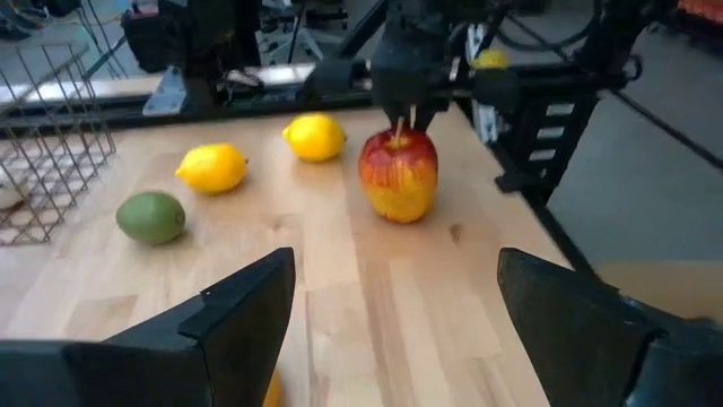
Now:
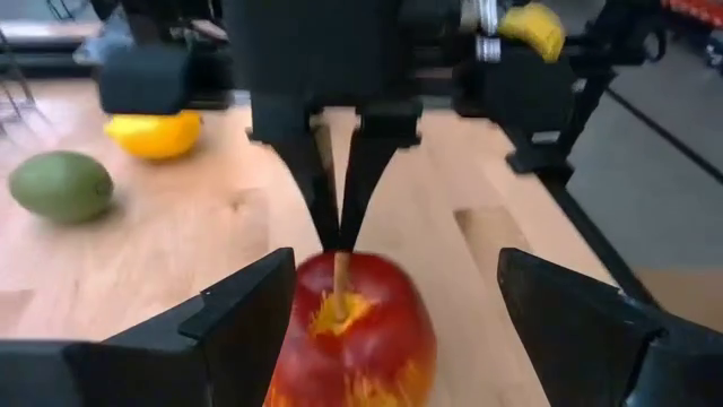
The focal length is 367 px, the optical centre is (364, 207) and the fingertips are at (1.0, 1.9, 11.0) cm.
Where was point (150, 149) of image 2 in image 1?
[210, 186]
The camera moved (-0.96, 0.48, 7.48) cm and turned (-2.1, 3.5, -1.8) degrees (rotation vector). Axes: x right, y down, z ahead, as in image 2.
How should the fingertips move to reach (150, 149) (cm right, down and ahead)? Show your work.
Match in image 1: (210, 186)
Lens distortion: small
With the camera's turn undone = (210, 186) rotated by (2.1, -3.5, 1.8) degrees = (183, 166)
Parallax in x = 183 − 150 = 33 px
Pixels from centre = 183 − 364 = -181 px
Depth = (focal length × move right − pixels from centre × move ahead) ÷ parallax = (367 × (-0.96) − (-181) × 7.48) ÷ 33 = (-352.32 − (-1353.88)) ÷ 33 = 1001.56 ÷ 33 = 30.4 cm
Right of the camera ≈ -17.9 cm
Down from the camera ≈ -4.8 cm
From the fingertips = (right, down, depth) − fingertips = (-17.9, -4.8, 30.4) − (1.0, 1.9, 11.0) = (-18.9, -6.7, 19.4) cm
If I closed now, would that point be between the fingertips? no
